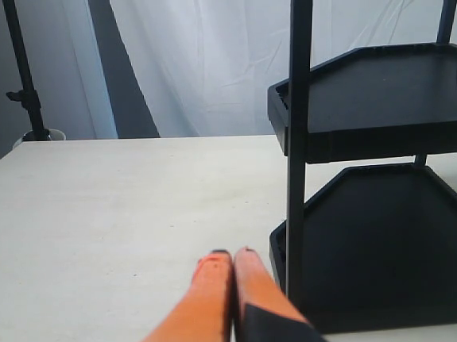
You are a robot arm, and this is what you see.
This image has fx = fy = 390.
- gripper advance to level with the black rack at (373, 263): 232 millimeters
- L/R offset to the black rack at (373, 263): right by 141 millimeters
